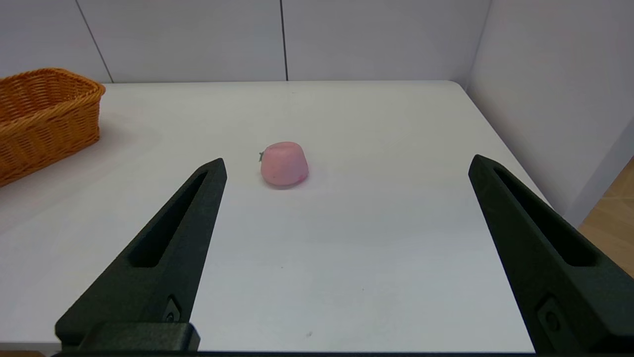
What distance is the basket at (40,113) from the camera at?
about 45.8 cm
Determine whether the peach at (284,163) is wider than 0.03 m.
yes
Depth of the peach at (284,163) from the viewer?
about 42.6 cm
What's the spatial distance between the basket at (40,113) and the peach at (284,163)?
about 37.9 cm
